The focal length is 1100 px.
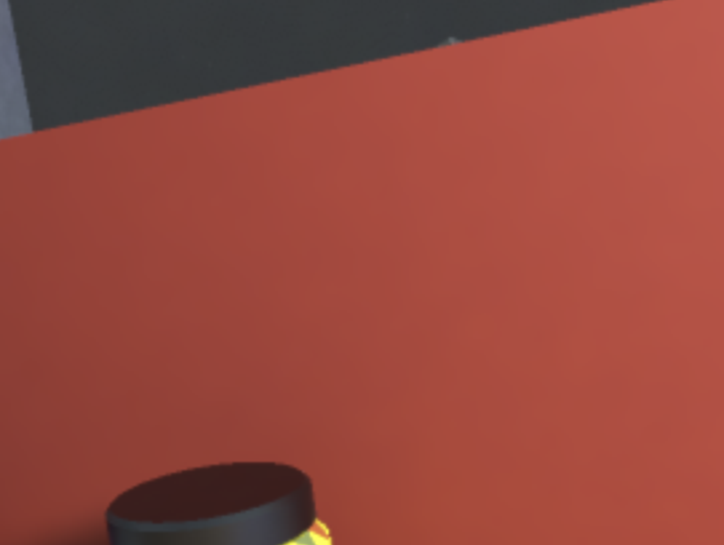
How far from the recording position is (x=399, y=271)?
38.5cm

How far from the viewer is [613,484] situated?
1.238 feet

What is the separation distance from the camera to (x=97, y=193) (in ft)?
1.34

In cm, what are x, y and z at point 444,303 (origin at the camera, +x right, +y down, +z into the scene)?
(2.7, 1.1, 38.3)

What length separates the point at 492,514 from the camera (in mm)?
388

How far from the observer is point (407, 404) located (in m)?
0.39

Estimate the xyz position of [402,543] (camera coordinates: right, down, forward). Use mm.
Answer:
(15, 97, 397)

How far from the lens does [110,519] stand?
330 mm

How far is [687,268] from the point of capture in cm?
36.4

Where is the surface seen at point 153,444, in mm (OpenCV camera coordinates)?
(-79, 66, 416)

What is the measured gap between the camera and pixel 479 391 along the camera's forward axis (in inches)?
15.10

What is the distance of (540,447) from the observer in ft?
1.25
